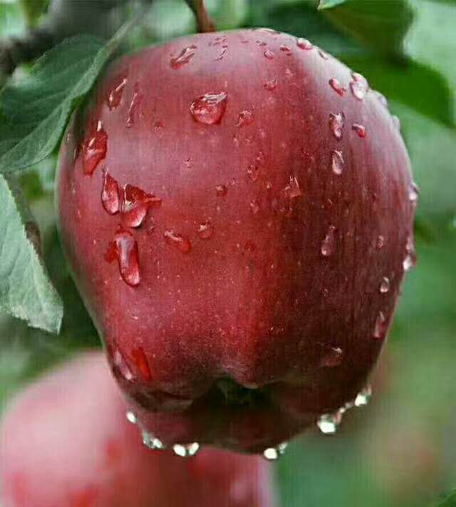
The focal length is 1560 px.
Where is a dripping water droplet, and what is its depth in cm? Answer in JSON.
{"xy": [209, 108], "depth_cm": 29.7}
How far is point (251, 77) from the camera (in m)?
0.301
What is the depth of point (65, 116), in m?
0.310
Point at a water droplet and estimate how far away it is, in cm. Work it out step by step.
Pixel: (125, 256)
Opposite edges: (119, 228), (133, 286)
Span in the image = √((133 − 119)² + (286 − 228)²) = 60 px
Actual span ≈ 1.1 cm
Depth = focal length × actual span / span in the image = 1560 × 1.1 / 60 = 28.6 cm
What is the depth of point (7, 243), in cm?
30.4
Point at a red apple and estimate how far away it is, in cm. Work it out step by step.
Pixel: (236, 233)
Opposite edges: (227, 35), (248, 448)
Span in the image = √((248 − 227)² + (448 − 35)²) = 414 px
Actual span ≈ 8.0 cm
Depth = focal length × actual span / span in the image = 1560 × 8.0 / 414 = 30.1 cm
